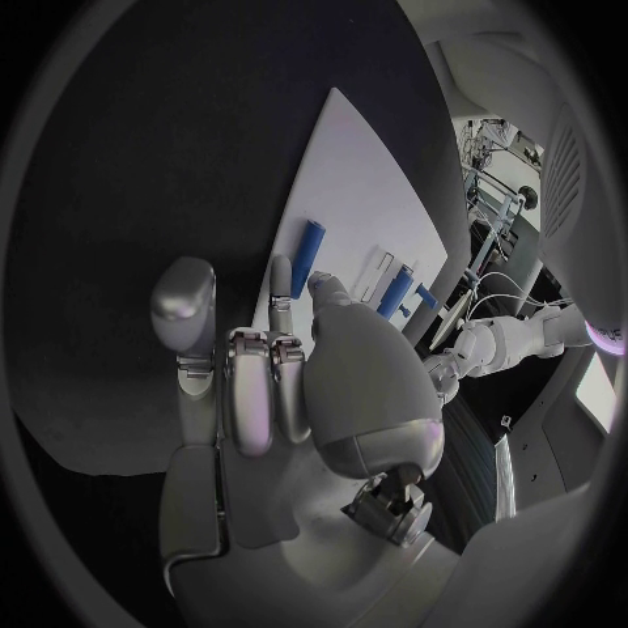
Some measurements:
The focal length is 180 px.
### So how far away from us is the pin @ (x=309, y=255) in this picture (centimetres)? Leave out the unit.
12.3

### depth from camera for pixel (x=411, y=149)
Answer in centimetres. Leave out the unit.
12.9

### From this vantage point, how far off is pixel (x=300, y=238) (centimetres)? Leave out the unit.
12.9

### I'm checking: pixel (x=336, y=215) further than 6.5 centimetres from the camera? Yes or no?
Yes

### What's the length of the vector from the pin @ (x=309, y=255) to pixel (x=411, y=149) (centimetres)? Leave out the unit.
14.1

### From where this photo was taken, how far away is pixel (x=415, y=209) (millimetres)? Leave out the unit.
179

